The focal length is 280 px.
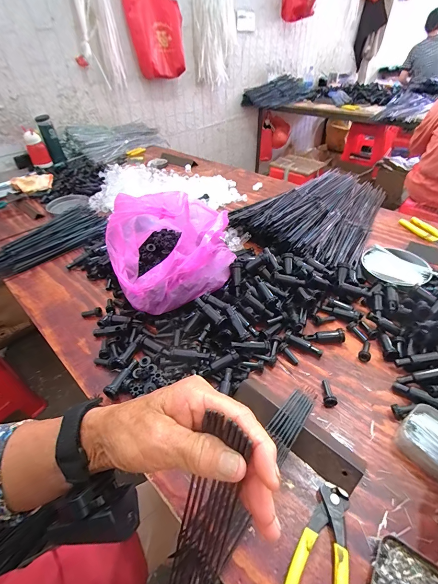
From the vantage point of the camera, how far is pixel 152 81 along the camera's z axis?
1654mm

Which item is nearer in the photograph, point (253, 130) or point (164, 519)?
point (164, 519)

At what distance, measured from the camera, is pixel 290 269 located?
1.867 ft

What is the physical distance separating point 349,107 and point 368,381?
7.129ft

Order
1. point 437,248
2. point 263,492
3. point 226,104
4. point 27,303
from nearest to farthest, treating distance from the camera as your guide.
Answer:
point 263,492
point 27,303
point 437,248
point 226,104

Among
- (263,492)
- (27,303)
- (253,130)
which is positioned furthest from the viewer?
(253,130)

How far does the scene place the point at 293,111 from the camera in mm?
2170

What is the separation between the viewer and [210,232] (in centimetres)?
47.6

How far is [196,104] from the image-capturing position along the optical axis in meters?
1.906

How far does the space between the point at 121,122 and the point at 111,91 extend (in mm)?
153

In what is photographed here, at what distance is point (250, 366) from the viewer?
446 millimetres

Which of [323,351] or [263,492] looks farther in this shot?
[323,351]

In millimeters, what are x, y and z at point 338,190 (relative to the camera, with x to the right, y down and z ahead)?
(374, -320, 883)

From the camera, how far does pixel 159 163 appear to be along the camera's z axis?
122.3 centimetres

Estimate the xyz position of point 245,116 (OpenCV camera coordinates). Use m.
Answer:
(0.206, -1.364, 2.183)

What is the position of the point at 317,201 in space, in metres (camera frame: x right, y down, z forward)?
(0.282, -0.258, 0.802)

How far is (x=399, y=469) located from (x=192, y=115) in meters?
2.174

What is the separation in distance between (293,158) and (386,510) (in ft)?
6.841

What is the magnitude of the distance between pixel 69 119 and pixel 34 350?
1214 mm

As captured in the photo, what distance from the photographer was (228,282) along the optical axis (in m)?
0.543

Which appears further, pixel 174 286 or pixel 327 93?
pixel 327 93

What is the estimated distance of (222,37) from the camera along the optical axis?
5.733 feet

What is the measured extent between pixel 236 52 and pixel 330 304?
215.5 cm
